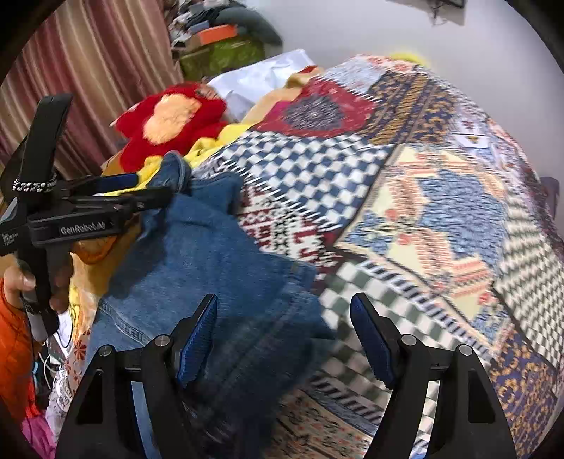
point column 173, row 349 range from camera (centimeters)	6.6
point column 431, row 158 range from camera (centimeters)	22.2
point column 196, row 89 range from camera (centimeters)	41.6
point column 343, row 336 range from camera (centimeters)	16.2
